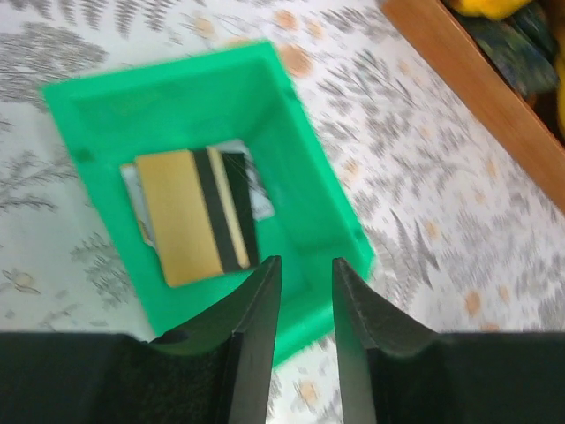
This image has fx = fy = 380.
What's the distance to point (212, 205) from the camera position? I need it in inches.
10.2 inches
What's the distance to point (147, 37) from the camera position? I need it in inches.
10.9 inches
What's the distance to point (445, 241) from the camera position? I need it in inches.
13.5 inches
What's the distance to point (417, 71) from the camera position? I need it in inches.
14.7 inches
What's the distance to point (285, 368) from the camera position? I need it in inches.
10.4 inches
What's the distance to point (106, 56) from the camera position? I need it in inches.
10.3 inches
